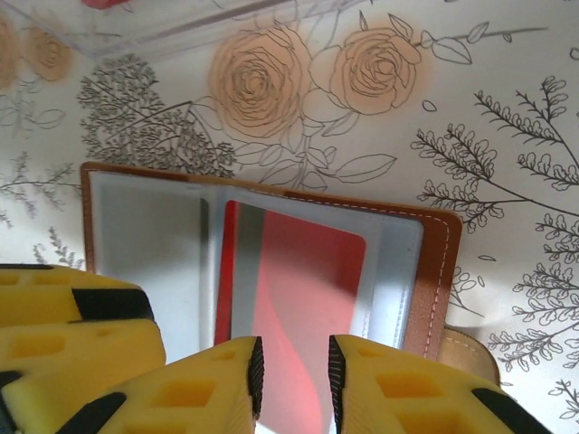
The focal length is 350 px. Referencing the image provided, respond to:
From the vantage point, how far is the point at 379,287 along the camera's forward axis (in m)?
0.12

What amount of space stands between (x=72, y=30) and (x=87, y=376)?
0.15m

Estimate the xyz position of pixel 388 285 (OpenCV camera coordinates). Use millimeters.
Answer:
(32, 23, 117)

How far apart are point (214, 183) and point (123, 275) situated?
0.07 metres

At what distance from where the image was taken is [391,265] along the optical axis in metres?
0.12

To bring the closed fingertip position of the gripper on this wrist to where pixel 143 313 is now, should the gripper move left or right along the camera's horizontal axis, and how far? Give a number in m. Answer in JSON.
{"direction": "left", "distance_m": 0.051}

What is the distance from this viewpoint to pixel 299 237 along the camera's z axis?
0.12 meters

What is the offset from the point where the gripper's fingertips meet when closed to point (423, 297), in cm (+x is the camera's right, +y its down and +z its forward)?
(4.2, -0.9, 2.2)

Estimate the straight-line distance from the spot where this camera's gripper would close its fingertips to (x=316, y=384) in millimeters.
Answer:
49

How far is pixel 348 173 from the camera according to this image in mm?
121

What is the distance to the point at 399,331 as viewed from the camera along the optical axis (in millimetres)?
118

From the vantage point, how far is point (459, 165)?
0.11 m

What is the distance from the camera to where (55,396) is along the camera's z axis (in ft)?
0.22

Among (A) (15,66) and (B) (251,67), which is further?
(A) (15,66)

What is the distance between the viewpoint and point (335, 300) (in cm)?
12.2

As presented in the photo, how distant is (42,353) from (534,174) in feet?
0.45

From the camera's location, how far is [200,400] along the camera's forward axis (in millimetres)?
68

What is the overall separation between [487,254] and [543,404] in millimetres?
54

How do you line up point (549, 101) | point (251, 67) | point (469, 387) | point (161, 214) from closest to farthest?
1. point (469, 387)
2. point (549, 101)
3. point (251, 67)
4. point (161, 214)

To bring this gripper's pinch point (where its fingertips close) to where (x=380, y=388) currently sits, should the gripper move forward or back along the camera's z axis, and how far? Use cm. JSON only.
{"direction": "back", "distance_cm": 2.9}

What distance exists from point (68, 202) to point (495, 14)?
0.19 meters

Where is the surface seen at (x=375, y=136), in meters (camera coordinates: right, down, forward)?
(0.027, -0.026, 0.115)

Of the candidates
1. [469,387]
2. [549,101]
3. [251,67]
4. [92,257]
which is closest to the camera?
[469,387]

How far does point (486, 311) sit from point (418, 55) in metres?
0.08

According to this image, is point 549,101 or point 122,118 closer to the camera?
point 549,101

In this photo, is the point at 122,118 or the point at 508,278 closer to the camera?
the point at 508,278

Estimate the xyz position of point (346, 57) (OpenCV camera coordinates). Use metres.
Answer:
(0.018, -0.051, 0.113)
